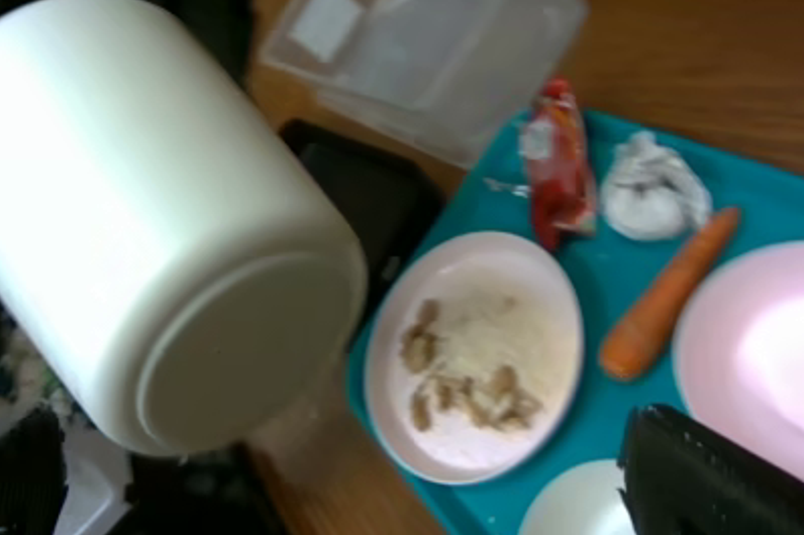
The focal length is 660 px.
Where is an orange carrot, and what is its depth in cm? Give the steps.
Pixel: (635, 344)
Edge pixels: (609, 374), (739, 212)
Span in the image = √((739 - 609)² + (374 - 212)²) = 208 px
Actual span ≈ 12.7 cm
Depth = focal length · actual span / span in the image = 660 · 12.7 / 208 = 40.3 cm
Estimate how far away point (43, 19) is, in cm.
13.5
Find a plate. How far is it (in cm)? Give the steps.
Pixel: (455, 453)
Edge pixels: (436, 482), (512, 237)
Span in the image = √((512 - 436)² + (482 - 237)²) = 257 px
Actual span ≈ 18.2 cm
Depth = focal length · actual span / span in the image = 660 · 18.2 / 257 = 46.7 cm
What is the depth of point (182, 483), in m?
0.47
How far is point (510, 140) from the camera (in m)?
0.56
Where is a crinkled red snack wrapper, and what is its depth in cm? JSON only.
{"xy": [554, 140], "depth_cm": 51.7}
